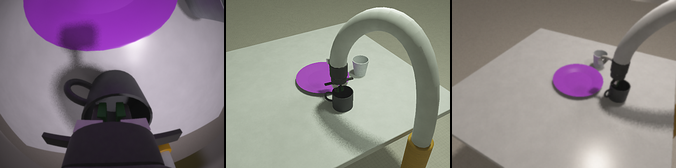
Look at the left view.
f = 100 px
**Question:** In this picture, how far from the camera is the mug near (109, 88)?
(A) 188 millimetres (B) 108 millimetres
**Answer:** (B)

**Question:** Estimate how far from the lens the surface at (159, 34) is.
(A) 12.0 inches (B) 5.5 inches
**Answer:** (B)

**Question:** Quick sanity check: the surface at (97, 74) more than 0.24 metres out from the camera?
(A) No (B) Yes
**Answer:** (A)

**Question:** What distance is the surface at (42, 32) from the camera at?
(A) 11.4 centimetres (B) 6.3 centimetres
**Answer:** (A)

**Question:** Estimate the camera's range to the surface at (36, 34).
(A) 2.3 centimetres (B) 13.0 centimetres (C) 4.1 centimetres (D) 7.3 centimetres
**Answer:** (B)

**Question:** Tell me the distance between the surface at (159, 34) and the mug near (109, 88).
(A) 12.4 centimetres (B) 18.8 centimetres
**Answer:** (A)

